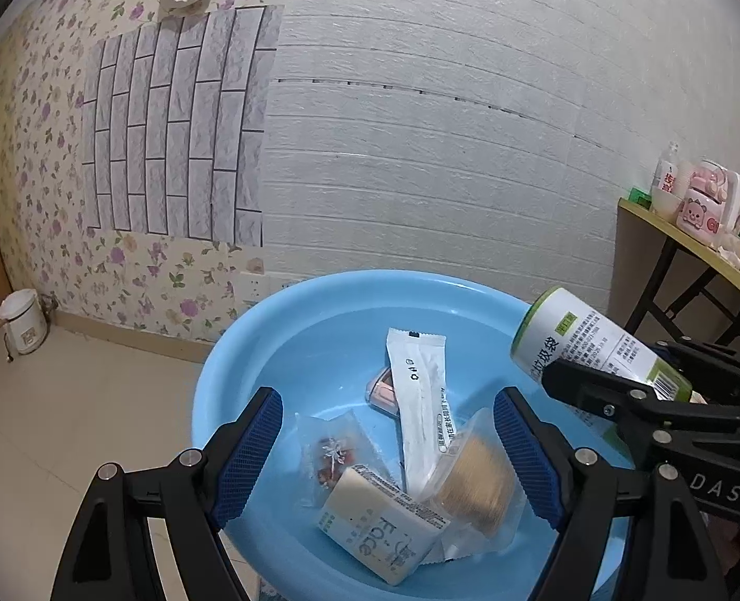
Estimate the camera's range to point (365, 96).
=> 574 millimetres
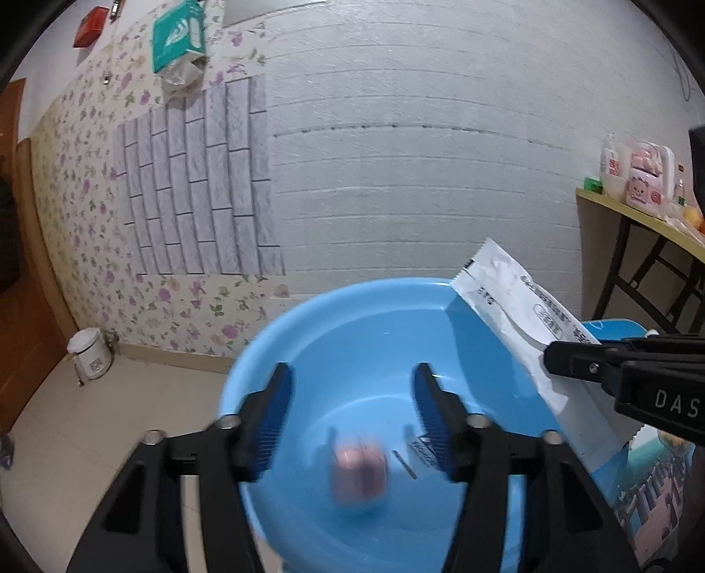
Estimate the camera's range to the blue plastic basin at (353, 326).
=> 245 millimetres
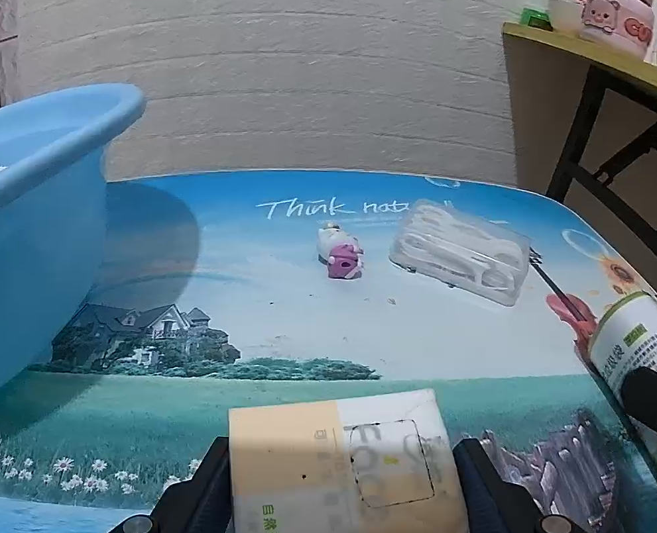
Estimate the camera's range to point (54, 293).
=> 143 millimetres
